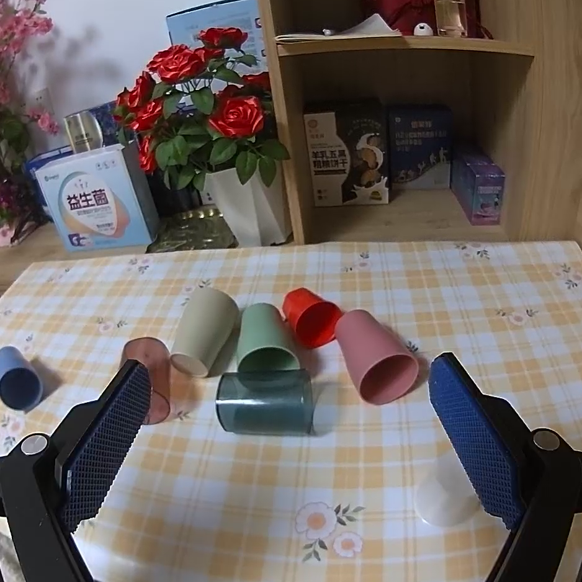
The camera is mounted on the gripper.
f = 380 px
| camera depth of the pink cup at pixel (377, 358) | 37 cm |
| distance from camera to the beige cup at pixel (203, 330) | 47 cm |
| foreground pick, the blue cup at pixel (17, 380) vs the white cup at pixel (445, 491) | The white cup |
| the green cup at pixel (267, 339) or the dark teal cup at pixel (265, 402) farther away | The green cup |
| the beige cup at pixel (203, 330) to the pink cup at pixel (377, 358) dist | 22 cm |
